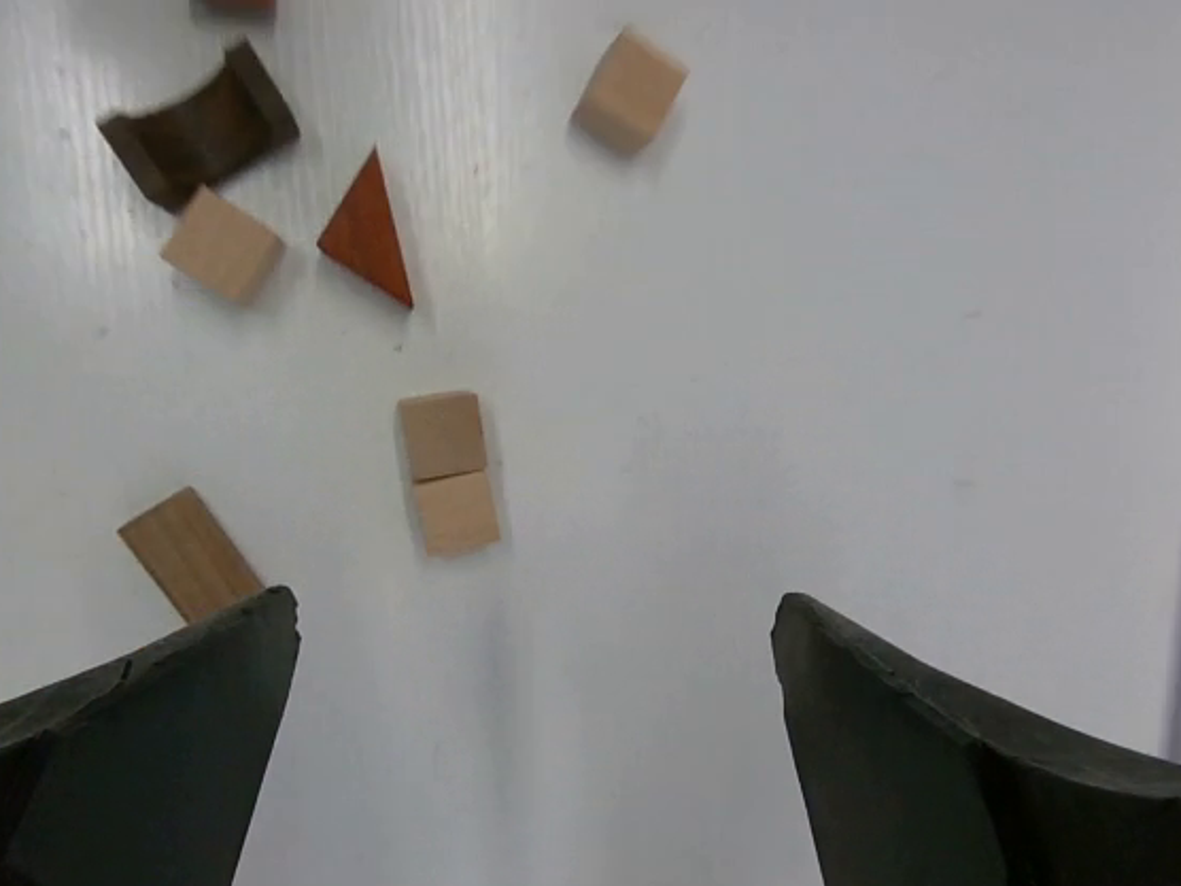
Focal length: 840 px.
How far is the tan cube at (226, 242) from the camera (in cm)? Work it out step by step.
True size: about 2.9 cm
Endpoints: (200, 283), (245, 214)
Size in pixels = sqrt((245 - 200)^2 + (283 - 214)^2) = 82 px
Distance = focal length * true size / size in pixels = 840 * 2.9 / 82 = 29.7 cm
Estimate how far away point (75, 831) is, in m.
0.083
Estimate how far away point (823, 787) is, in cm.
12.2
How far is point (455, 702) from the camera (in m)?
0.377
